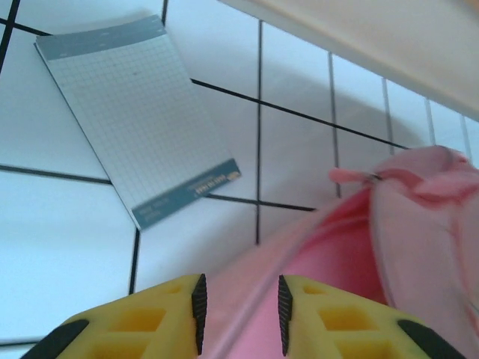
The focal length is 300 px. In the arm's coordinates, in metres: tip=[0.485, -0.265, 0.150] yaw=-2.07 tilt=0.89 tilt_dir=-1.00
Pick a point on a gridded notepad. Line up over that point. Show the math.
Gridded notepad: at (135, 120)
Going straight down, the gripper lands at: (143, 277)
Offset right in the image ≈ -0.017 m
Offset up in the image ≈ 0.115 m
Image right, in the arm's axes = (cos(yaw), sin(yaw)) = (cos(-2.07), sin(-2.07)) = (-0.479, -0.878)
Image up, in the arm's axes = (-sin(yaw), cos(yaw)) = (0.878, -0.479)
Move = offset right × image right + offset up × image up = -0.017 × (-0.479, -0.878) + 0.115 × (0.878, -0.479) = (0.109, -0.040) m
New position = tip + move = (0.485, -0.265) + (0.109, -0.040) = (0.594, -0.305) m
Distance to move = √(0.109² + (-0.040)²) = 0.116 m
Lined up to begin with (within 0.02 m)? 0.116 ≥ 0.02, so no
